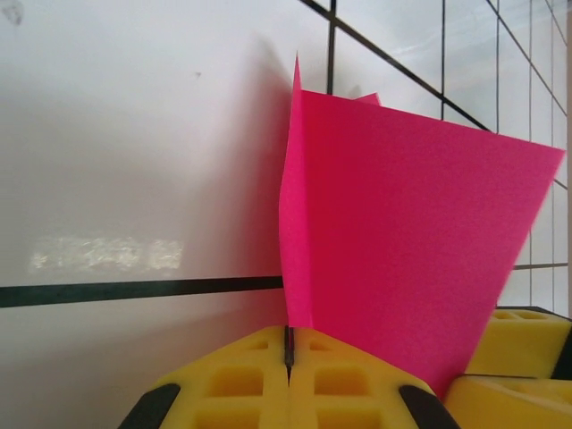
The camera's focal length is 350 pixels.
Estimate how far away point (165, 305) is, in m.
0.089
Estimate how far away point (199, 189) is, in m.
0.096
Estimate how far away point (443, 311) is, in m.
0.108
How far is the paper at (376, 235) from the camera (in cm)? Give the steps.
Real size ≈ 7.2 cm
Endpoints: (280, 206), (506, 275)
Size in pixels = √((506 − 280)² + (275 − 206)²) = 236 px
Depth = focal length × real size ÷ size in pixels = 350 × 7.2 ÷ 236 = 10.7 cm
